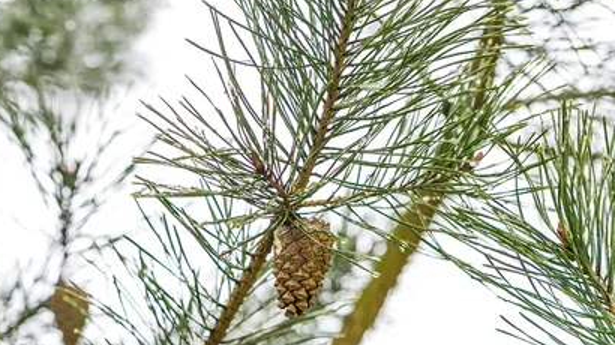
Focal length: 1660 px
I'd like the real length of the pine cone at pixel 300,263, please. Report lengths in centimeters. Approximately 4.8 centimetres.
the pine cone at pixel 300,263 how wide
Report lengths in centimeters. I'd put it at 2.6 centimetres.
